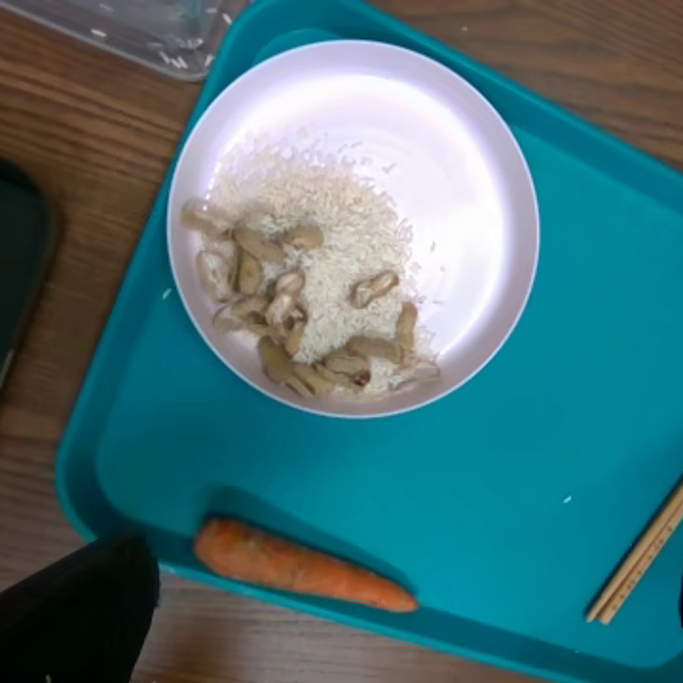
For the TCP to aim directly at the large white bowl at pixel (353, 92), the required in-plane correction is 3.4 centimetres to the left and 5.0 centimetres up.
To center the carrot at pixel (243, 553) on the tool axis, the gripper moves 8.8 centimetres to the left and 15.6 centimetres down.
